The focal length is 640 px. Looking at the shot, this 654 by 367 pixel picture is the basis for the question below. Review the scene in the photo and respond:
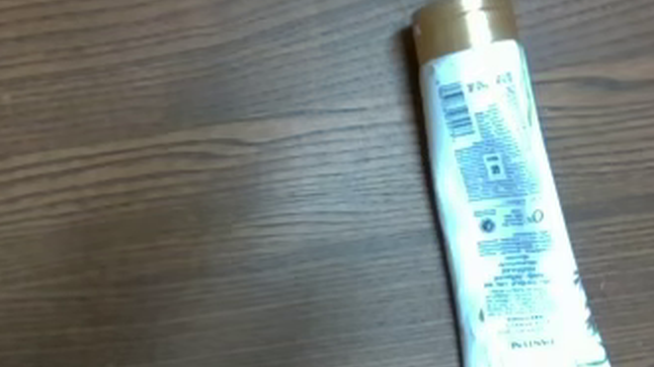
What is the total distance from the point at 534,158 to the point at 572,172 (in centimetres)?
6.1

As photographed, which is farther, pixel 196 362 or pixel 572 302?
pixel 196 362

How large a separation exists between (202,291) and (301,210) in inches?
2.68

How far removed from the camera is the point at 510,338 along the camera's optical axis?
1.049 feet

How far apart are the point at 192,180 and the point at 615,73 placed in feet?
0.761

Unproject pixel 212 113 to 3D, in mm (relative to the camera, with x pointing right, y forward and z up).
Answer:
(-60, 340, 36)

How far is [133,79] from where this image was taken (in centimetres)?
33.7

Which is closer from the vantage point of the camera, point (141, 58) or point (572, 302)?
point (572, 302)

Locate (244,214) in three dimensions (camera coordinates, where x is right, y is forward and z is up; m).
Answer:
(-0.044, 0.339, -0.017)

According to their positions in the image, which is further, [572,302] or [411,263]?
[411,263]

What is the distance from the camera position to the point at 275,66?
1.124ft

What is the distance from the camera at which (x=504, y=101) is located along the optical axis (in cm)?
30.2

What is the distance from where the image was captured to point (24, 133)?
13.07 inches

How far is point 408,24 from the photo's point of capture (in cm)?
34.8

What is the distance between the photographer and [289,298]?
34.0cm

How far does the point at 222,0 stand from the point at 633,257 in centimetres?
25.9

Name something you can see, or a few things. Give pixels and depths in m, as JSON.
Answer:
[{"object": "tube", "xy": [506, 210], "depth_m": 0.310}]

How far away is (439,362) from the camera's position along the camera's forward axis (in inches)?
13.59
